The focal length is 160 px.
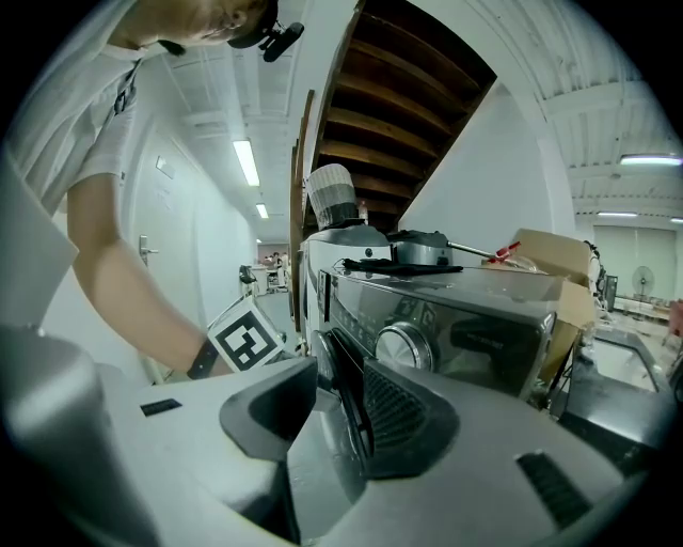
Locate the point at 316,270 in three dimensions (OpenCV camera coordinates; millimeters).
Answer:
(-152, -47, 972)

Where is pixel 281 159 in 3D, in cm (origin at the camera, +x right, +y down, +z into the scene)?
(-95.7, -189.6, 214.3)

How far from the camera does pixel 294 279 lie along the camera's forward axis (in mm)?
1895

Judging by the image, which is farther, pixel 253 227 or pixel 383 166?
pixel 253 227

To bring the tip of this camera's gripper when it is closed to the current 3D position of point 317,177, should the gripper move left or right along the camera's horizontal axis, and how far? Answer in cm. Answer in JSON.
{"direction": "left", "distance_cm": 15.9}

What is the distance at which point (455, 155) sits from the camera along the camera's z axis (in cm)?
116.2

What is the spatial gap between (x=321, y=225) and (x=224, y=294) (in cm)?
230.6

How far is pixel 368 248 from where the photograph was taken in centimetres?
91.9

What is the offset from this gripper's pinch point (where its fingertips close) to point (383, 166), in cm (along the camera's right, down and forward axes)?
(40.8, -112.0, 121.6)

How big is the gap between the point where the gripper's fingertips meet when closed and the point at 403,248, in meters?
1.354

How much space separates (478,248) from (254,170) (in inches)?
113.78

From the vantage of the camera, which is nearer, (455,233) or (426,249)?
(426,249)

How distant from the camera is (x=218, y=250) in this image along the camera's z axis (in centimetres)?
218.3

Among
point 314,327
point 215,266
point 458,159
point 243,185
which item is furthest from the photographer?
point 243,185

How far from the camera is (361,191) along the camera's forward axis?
161.3 cm

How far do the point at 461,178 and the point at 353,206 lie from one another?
1.163 metres

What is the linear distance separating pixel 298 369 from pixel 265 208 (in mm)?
4451

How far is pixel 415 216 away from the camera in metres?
1.789

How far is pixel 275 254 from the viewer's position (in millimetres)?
3937

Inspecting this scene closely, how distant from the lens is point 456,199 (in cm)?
129.9

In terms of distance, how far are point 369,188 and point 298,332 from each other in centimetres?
188.7

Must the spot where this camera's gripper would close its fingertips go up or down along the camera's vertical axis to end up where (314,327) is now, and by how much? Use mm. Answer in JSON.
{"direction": "down", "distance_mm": 258}

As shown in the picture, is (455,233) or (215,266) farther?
(215,266)

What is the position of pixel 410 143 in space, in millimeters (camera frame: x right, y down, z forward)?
(625, -1222, 1143)

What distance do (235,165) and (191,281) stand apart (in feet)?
6.464

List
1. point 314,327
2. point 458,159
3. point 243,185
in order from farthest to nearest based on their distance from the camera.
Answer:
point 243,185 > point 458,159 > point 314,327

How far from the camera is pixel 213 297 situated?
1.967 m
